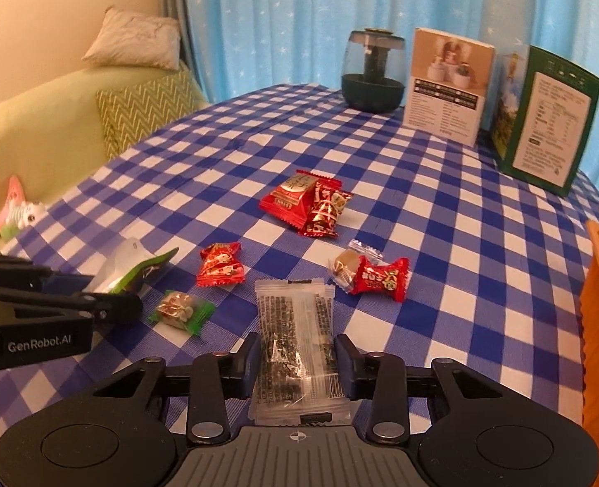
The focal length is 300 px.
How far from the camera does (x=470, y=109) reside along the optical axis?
1.352 feet

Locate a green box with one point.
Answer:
[546, 118]

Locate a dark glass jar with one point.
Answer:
[373, 77]

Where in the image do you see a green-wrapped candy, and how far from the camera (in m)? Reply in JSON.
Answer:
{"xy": [180, 306], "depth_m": 0.182}

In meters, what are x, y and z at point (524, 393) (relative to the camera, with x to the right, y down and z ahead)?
(0.148, 0.094, 0.144)

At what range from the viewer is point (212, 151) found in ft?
1.270

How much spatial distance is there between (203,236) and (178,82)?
3.694ft

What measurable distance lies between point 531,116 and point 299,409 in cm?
44.2

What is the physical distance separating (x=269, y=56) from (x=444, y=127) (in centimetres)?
82.8

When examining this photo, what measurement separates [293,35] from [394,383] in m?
1.070

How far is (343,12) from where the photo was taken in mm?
714

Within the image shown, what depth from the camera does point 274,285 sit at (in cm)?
16.1

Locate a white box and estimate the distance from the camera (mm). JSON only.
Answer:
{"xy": [449, 86], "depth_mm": 411}

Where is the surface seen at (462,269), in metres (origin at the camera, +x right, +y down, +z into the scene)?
(0.134, 0.020, 0.229)

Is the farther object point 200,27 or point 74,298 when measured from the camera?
point 200,27

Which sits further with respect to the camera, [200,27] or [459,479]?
[200,27]

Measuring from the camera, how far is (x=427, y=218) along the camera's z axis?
11.04 inches

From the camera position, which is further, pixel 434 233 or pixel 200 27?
pixel 200 27

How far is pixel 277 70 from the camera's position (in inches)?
38.67

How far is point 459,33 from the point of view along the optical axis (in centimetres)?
58.3

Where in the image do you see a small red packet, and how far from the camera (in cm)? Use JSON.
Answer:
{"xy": [219, 265], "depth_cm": 20.9}

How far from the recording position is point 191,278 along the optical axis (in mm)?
221
